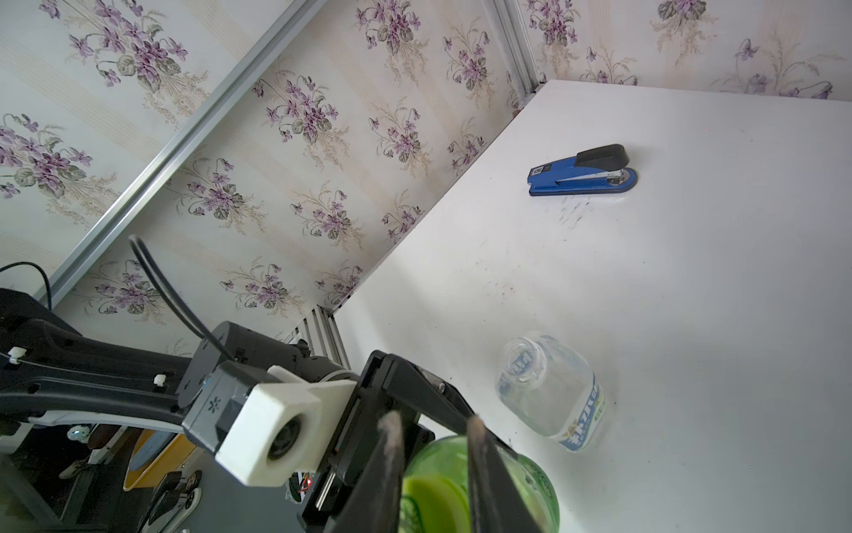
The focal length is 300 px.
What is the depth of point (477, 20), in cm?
63.1
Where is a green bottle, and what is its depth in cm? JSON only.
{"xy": [433, 504], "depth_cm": 9.1}
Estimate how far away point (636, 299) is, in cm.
35.8
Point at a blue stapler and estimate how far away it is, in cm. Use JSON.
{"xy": [593, 173], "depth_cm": 43.8}
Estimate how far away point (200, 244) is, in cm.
57.4
